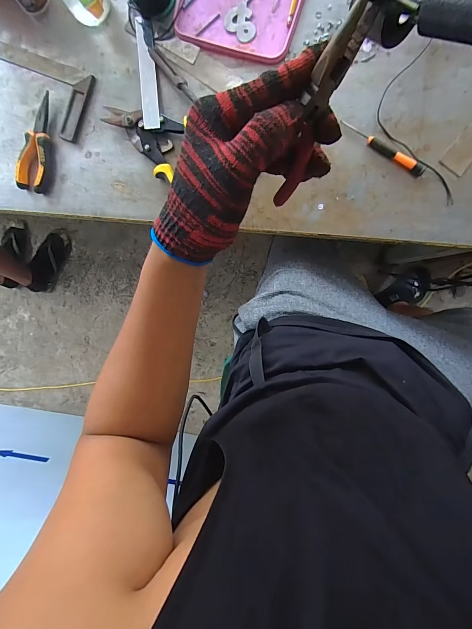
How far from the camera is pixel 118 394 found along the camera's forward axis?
294 mm

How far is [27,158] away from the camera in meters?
0.54

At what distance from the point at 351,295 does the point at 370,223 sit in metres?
0.12

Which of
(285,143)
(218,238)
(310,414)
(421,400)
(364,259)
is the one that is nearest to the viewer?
(285,143)

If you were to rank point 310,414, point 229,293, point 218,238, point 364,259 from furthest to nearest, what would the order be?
point 229,293, point 364,259, point 310,414, point 218,238

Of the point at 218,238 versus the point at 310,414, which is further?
the point at 310,414

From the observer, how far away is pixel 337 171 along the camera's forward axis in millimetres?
503

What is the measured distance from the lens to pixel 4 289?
1.42 metres

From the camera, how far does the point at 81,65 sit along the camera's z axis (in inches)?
21.07

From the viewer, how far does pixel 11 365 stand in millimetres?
1447

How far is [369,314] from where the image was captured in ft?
1.77

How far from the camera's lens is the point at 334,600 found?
0.555ft

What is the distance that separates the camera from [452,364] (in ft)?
1.77

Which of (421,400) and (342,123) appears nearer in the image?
(421,400)

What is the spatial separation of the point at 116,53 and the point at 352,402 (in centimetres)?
64.2

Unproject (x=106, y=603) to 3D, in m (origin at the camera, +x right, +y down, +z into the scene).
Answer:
(-0.061, 0.136, 0.152)

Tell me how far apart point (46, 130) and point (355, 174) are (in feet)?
1.69

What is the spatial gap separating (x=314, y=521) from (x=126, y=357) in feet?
0.65

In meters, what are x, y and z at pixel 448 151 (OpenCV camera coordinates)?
(0.317, -0.243, 0.481)

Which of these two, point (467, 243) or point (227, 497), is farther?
point (467, 243)

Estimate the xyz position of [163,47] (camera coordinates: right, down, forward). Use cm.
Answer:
(-11.5, -42.6, 51.3)

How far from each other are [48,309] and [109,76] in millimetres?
1117

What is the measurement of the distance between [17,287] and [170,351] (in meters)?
1.43
